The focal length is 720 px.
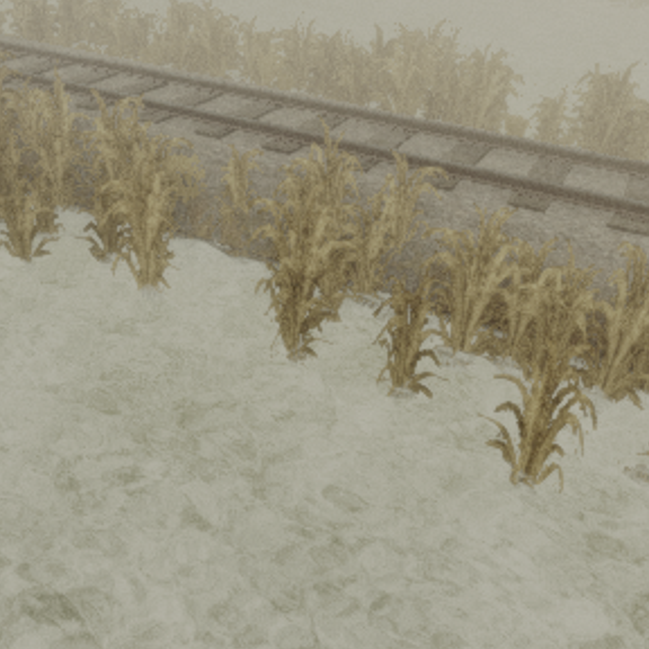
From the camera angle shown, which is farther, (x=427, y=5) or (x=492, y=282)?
(x=427, y=5)

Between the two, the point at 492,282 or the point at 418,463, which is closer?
the point at 418,463

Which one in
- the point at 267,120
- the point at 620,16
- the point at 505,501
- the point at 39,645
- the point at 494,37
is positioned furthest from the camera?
the point at 620,16

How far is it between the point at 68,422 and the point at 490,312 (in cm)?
462

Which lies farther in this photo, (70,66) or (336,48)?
(336,48)

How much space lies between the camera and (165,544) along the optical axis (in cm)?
585

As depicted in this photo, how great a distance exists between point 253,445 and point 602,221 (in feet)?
17.5

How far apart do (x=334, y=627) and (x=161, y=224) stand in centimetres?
502

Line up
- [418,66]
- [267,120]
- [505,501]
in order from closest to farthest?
[505,501] → [267,120] → [418,66]

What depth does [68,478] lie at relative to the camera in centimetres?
634

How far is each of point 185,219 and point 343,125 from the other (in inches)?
142

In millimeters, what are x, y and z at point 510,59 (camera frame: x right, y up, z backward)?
(5295, 7707, -21518)

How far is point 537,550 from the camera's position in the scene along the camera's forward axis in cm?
620

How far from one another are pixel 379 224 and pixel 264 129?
3721mm

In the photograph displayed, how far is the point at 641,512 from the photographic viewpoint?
6.69 m

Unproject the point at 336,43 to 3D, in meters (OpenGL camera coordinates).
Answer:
(0.20, 6.04, -15.58)

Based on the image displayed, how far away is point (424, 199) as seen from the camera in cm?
967

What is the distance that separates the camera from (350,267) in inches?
334

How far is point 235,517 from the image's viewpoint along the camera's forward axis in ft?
20.3

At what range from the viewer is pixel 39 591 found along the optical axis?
5.35m

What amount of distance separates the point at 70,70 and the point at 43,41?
382 cm

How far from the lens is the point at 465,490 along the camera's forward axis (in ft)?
22.0

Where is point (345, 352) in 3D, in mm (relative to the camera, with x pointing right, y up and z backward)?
(212, -324, -8419)
